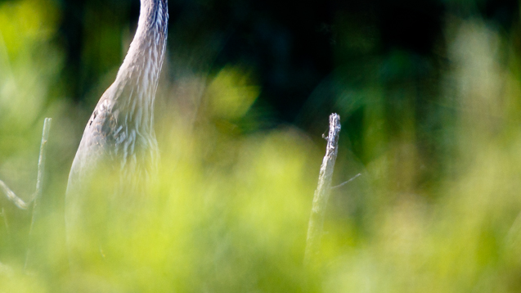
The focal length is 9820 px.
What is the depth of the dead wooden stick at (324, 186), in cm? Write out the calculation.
Opposite edges: (338, 114), (308, 260)
Physical size ≈ 17.9 cm
Size in the image = √((338 − 308)² + (260 − 114)²) = 149 px
Depth = focal length × physical size / size in the image = 9820 × 17.9 / 149 = 1179.7 cm
